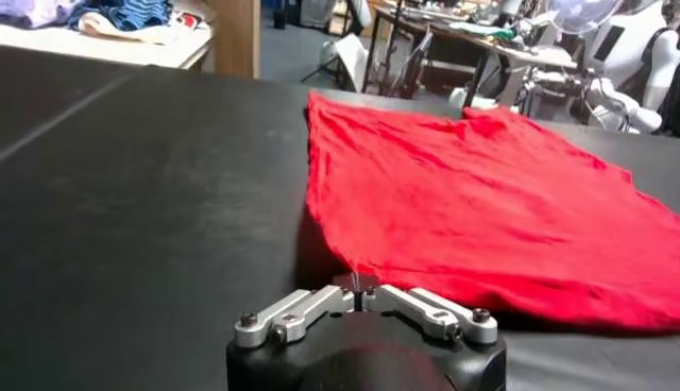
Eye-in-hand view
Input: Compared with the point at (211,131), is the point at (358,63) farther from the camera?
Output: Yes.
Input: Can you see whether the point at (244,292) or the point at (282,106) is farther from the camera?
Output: The point at (282,106).
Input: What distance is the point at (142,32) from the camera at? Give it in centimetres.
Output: Approximately 72.3 cm.
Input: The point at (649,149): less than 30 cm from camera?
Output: No.
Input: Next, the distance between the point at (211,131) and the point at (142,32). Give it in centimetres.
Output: Approximately 45.4 cm.
